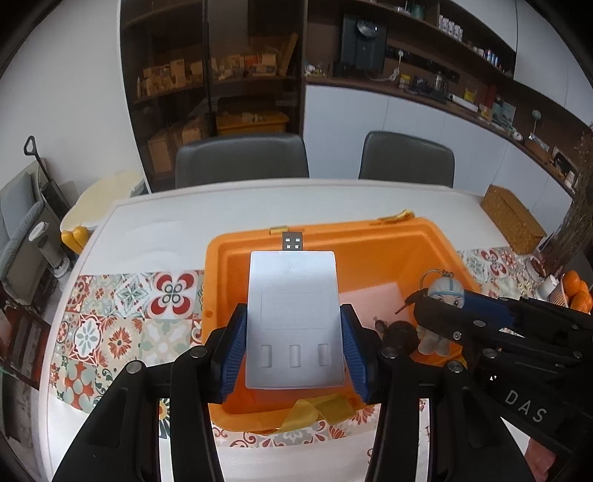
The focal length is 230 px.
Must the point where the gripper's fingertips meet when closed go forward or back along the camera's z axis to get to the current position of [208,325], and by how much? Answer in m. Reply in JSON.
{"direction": "forward", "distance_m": 0.040}

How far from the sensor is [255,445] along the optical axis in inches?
8.04

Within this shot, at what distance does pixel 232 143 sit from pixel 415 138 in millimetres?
579

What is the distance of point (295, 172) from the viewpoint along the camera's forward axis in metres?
0.60

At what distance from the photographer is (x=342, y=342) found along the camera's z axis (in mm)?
108

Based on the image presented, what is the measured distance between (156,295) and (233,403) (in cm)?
28.4

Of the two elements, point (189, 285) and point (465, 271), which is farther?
point (189, 285)

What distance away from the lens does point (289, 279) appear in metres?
0.12

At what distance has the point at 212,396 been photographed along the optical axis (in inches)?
2.59

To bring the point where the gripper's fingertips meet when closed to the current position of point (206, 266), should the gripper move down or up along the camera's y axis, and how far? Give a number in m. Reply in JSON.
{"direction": "up", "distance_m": 0.021}

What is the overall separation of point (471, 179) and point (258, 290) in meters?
1.73

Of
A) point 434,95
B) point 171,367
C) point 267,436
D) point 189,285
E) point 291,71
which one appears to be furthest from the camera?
point 434,95

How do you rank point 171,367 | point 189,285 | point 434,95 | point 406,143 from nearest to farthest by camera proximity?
point 171,367 → point 189,285 → point 406,143 → point 434,95

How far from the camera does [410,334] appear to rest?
27.5cm

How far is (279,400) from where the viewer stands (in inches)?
9.54

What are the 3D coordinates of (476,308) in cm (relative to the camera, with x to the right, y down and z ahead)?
(11.8, 3.6, 10.9)

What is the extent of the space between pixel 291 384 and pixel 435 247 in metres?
0.26

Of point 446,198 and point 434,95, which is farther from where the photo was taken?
point 434,95

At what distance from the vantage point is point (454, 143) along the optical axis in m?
0.98

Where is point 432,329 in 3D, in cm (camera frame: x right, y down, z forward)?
(8.1, 4.5, 11.0)

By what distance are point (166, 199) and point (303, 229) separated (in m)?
0.48

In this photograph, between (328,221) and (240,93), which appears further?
(240,93)

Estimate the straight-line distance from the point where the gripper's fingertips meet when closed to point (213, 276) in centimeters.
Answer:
10.6

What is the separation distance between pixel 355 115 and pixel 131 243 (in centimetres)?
98.8

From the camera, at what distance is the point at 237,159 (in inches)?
22.62

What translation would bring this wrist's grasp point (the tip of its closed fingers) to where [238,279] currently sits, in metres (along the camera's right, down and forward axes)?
(-0.064, -0.003, 0.128)

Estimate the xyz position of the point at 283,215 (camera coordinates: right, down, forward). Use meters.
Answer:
(-0.023, -0.082, 0.500)
